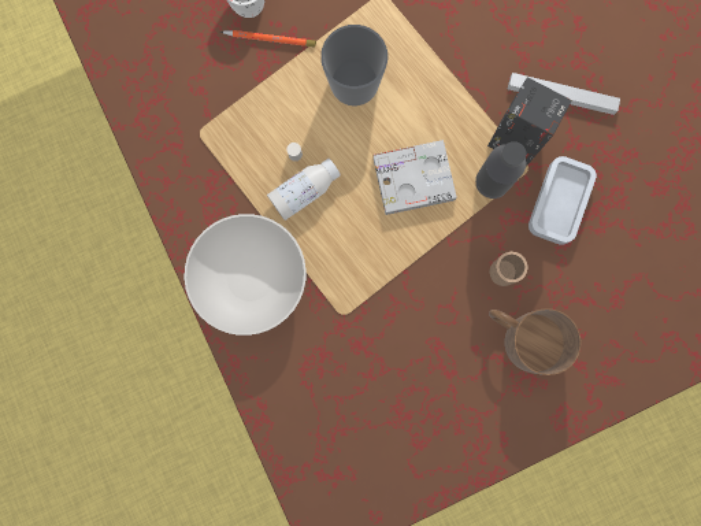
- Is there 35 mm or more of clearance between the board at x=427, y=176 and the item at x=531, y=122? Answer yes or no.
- Yes.
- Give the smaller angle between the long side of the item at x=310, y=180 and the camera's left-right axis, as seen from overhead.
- 35°.
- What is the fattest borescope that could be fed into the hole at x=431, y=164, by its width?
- 24 mm.
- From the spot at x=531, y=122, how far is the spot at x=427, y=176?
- 183 mm.
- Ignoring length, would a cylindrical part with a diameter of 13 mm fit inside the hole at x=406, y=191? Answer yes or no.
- Yes.
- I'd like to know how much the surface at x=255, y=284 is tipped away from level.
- 0°.
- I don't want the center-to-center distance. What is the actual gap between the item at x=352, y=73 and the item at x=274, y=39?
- 42 mm.
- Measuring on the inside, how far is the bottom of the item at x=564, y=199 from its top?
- 15 mm.
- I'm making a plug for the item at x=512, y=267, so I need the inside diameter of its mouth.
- 34 mm.
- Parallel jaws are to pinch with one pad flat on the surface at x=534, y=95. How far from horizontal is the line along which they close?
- 90°.
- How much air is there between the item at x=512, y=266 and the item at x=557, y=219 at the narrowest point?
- 49 mm.
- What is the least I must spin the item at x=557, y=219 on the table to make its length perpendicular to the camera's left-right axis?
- 24°.
